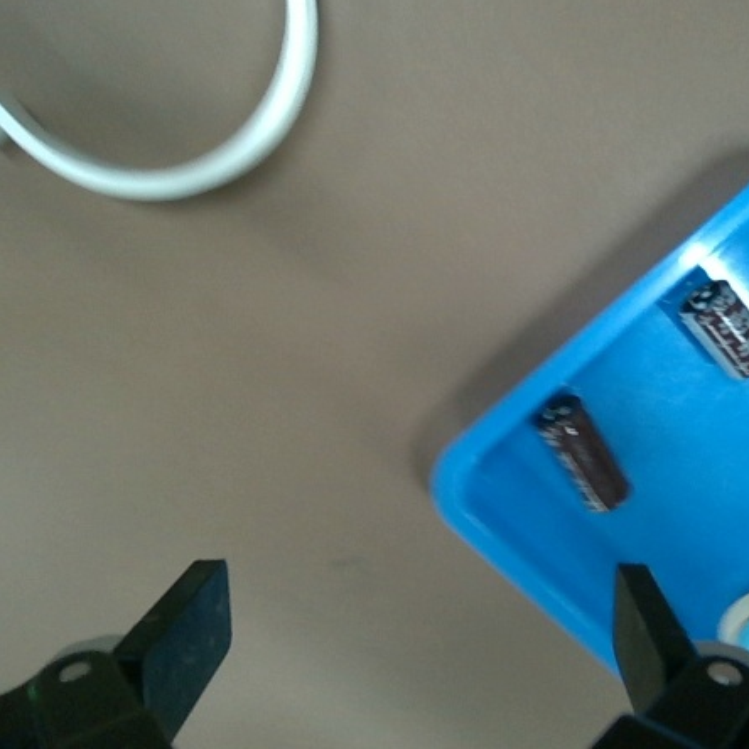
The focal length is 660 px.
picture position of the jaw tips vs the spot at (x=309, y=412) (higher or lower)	lower
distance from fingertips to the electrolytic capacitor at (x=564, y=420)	18.6 centimeters
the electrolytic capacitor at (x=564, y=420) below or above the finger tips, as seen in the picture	above
